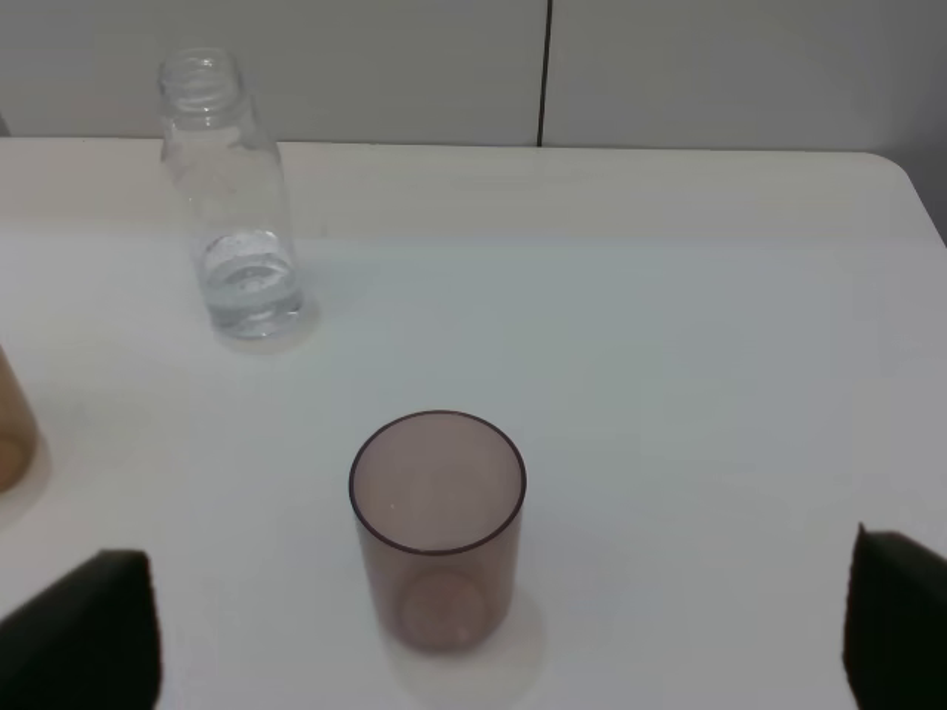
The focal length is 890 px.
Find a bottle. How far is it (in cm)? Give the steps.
Location: (222, 161)
Edge pixels: (185, 205), (281, 176)
Apparent size = √((281 − 185)² + (205 − 176)²) = 100 px
True size ≈ 5.0 cm
Depth = focal length × true size / apparent size = 890 × 5.0 / 100 = 44.5 cm
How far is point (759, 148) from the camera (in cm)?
66.8
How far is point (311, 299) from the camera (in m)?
0.547
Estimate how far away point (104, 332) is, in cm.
52.6
